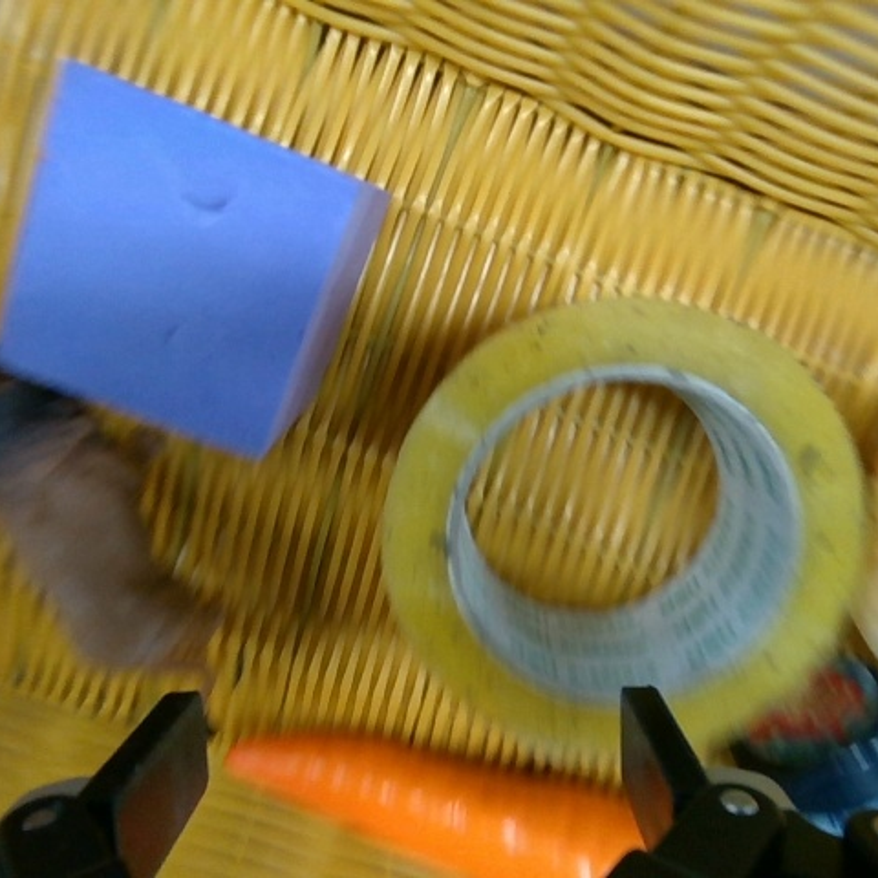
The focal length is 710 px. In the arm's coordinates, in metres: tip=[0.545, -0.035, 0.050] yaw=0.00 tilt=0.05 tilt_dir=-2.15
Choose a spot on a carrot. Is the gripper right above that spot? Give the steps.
Carrot: at (421, 805)
Where the gripper would land: (427, 622)
Gap right in the image ≈ -0.002 m
Gap up in the image ≈ -0.051 m
Image right, in the arm's axes = (cos(yaw), sin(yaw)) = (cos(0.00), sin(0.00)) = (1.000, 0.000)
Image up, in the arm's axes = (-sin(yaw), cos(yaw)) = (0.000, 1.000)
Move = gap right × image right + gap up × image up = -0.002 × (1.000, 0.000) + (-0.051) × (0.000, 1.000) = (-0.002, -0.051) m
New position = tip + move = (0.545, -0.035) + (-0.002, -0.051) = (0.543, -0.086) m
Length of the move = √((-0.002)² + (-0.051)²) = 0.051 m
Lined up (within 0.02 m)? 0.051 ≥ 0.02, so no
